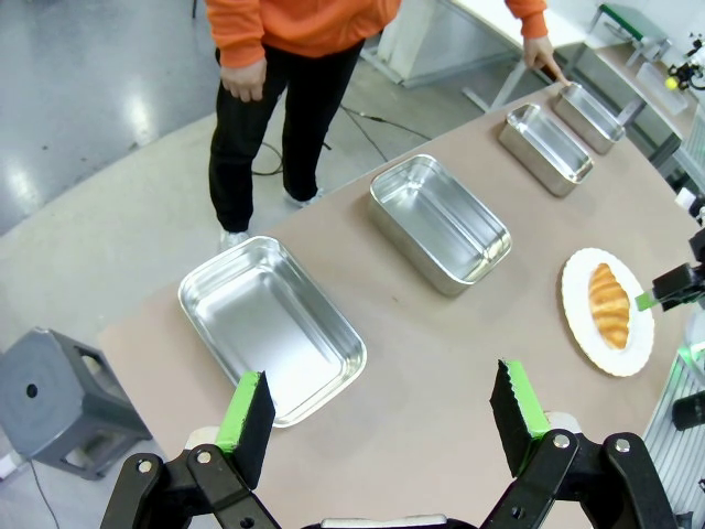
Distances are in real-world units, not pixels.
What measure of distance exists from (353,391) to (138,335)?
250 mm

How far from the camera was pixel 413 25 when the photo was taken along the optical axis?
1.820 m

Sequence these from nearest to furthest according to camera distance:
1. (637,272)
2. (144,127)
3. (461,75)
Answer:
(637,272)
(144,127)
(461,75)

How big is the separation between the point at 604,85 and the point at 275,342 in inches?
129.56

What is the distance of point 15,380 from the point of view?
67.5cm

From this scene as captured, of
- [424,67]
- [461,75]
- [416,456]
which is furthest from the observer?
[461,75]

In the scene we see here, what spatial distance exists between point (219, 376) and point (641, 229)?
833 mm

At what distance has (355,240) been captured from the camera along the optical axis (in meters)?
0.515

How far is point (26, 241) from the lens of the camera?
1243 millimetres

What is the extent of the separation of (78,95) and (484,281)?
2.170m

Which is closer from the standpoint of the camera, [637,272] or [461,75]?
[637,272]

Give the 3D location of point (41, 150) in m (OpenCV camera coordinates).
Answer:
(-1.477, -0.570, 1.426)

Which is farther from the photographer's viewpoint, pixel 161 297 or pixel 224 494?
pixel 161 297

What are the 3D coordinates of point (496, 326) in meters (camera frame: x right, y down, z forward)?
(0.191, 0.075, 0.504)

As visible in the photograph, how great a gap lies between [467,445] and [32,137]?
2.179 meters

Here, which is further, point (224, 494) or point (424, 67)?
point (424, 67)

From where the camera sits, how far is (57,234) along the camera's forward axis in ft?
4.254

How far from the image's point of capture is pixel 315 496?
365 mm

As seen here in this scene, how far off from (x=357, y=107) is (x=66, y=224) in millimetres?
1490

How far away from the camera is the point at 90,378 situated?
82.0 cm

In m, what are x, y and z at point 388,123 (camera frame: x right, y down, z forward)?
(0.183, -0.745, 1.938)

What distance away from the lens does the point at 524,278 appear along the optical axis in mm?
553

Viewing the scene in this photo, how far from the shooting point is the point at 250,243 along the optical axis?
419 mm
